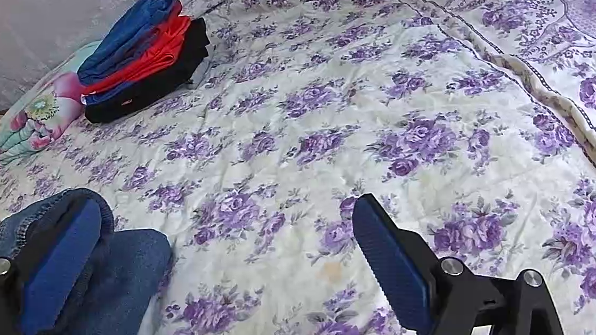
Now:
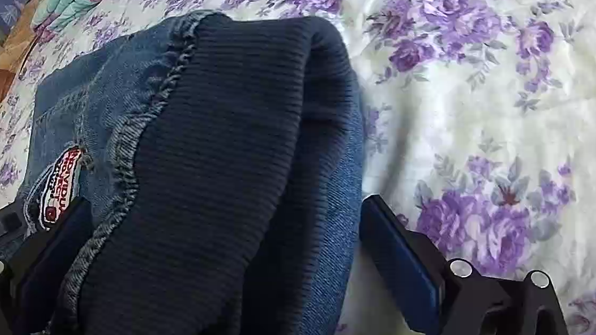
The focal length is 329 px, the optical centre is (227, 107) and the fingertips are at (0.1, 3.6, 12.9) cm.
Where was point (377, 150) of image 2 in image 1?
[174, 279]
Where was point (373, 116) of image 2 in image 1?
[176, 260]
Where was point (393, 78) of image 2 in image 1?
[192, 245]
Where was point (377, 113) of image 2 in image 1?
[178, 259]
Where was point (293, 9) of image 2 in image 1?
[157, 200]
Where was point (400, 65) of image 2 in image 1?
[198, 240]
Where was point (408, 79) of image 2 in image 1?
[199, 249]
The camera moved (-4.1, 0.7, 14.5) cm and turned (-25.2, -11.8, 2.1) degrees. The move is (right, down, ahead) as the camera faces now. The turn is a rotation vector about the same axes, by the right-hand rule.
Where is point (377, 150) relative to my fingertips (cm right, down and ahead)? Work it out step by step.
In image 1: (174, 279)
Lens distortion: too large to triangulate
Estimated depth ≈ 11.0 cm
Right of the camera ≈ 5.5 cm
Down from the camera ≈ 1.6 cm
Offset = (right, down, depth) - fingertips = (5.5, 1.6, 11.0) - (0.1, 3.6, 12.9) = (5.4, -2.0, -1.9) cm
Between the fingers? no
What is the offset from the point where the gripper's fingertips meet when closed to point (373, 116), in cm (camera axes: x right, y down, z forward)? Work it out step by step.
In image 1: (176, 260)
Lens distortion: too large to triangulate
Estimated depth ≈ 11.9 cm
Right of the camera ≈ 5.7 cm
Down from the camera ≈ 0.4 cm
Offset = (right, down, depth) - fingertips = (5.7, 0.4, 11.9) - (0.1, 3.6, 12.9) = (5.6, -3.2, -1.0) cm
Between the fingers? no
